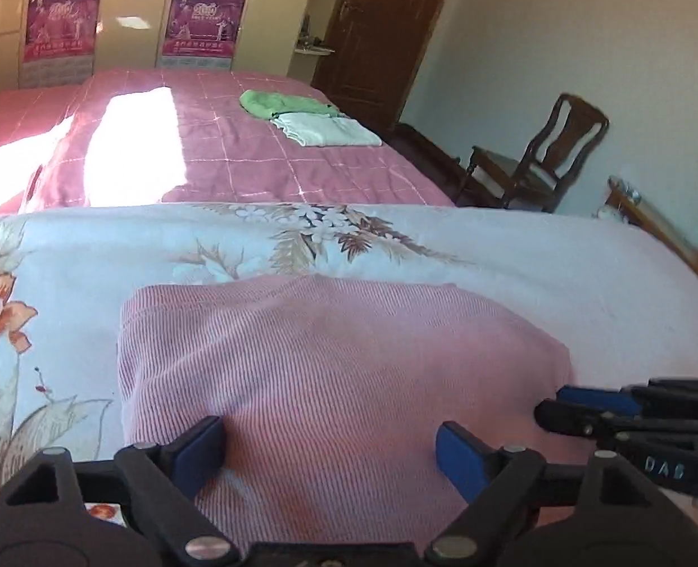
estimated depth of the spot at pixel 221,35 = 1862mm
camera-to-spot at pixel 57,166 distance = 704mm
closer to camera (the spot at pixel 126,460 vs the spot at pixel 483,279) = The spot at pixel 126,460
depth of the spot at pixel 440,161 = 2951mm
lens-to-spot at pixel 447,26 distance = 2756mm
